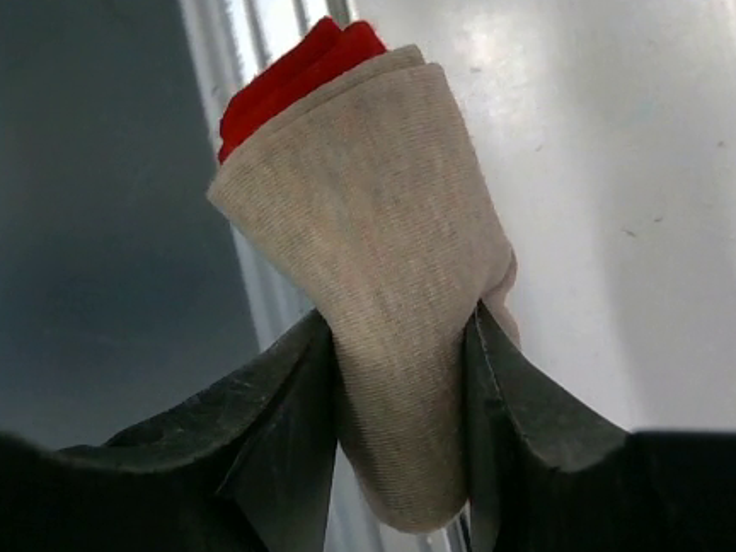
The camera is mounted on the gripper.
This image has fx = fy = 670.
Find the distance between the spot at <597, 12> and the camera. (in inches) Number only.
11.6

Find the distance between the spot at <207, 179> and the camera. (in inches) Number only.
15.6

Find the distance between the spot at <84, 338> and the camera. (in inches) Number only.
17.9

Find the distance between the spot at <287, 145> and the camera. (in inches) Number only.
4.5

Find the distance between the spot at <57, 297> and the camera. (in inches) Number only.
18.0

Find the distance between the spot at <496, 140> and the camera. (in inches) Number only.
12.7

